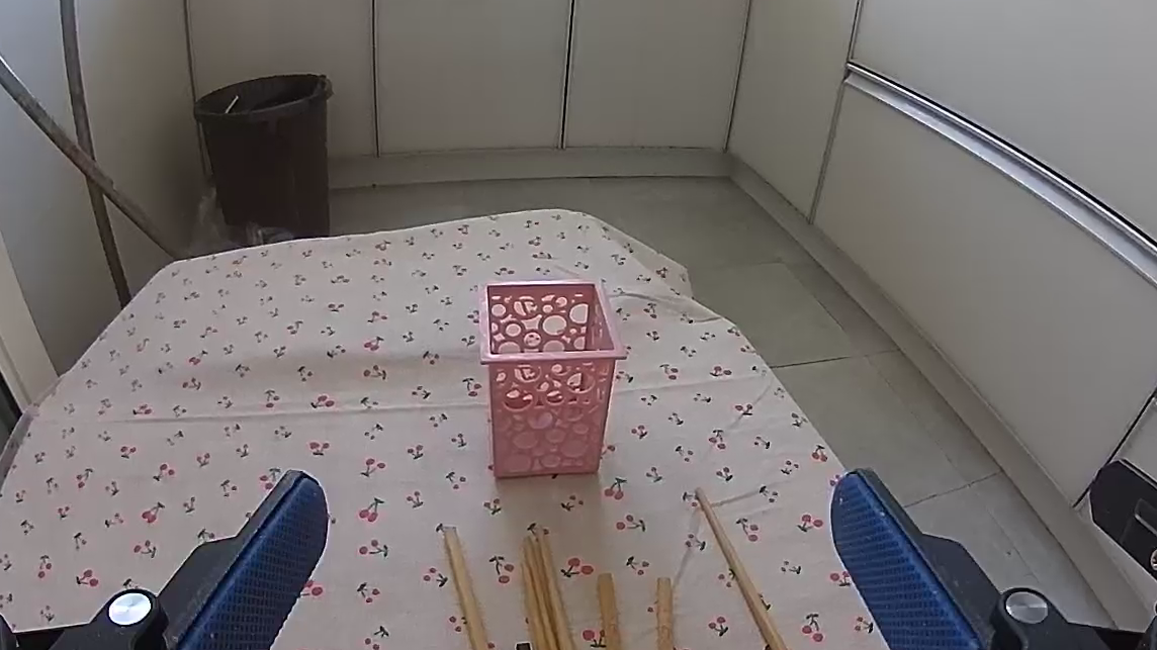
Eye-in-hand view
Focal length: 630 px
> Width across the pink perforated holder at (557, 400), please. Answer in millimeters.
It's about 69 millimeters across.
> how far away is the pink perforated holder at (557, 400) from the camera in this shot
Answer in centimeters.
Maybe 34.9 centimeters.
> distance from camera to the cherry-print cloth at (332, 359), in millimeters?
That's 446 millimeters.
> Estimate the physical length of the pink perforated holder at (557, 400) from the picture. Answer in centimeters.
I'd guess 11.9 centimeters.
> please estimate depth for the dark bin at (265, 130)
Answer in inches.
The camera is 35.2 inches from the dark bin at (265, 130).
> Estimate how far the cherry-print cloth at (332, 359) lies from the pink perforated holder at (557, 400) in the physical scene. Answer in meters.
Looks like 0.201 meters.
